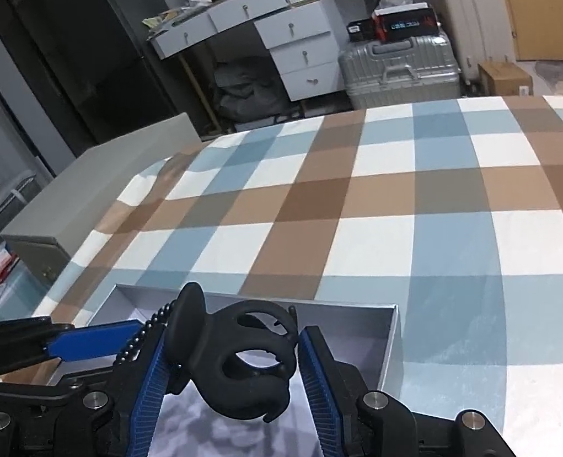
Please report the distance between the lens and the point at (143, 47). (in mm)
~1638 mm
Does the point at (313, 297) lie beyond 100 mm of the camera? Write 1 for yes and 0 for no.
1
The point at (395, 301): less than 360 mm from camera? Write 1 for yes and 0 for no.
1
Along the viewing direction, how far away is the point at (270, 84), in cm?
~178.7 cm
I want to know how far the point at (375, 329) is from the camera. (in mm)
~140 mm
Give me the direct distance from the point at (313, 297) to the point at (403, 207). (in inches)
~4.3 in
